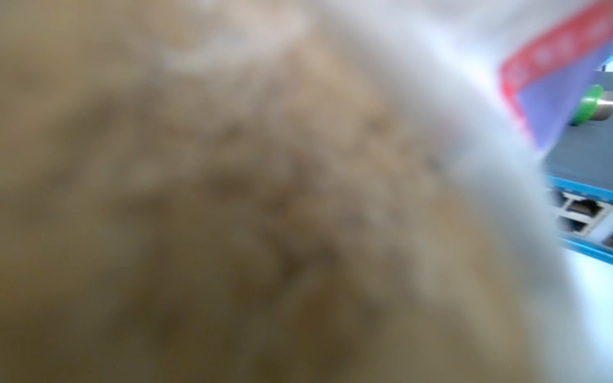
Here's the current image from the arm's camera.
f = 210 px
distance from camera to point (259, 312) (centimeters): 7.1
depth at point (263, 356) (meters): 0.067
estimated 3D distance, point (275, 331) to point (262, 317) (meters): 0.006
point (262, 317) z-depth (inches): 2.8
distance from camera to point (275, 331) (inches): 2.8
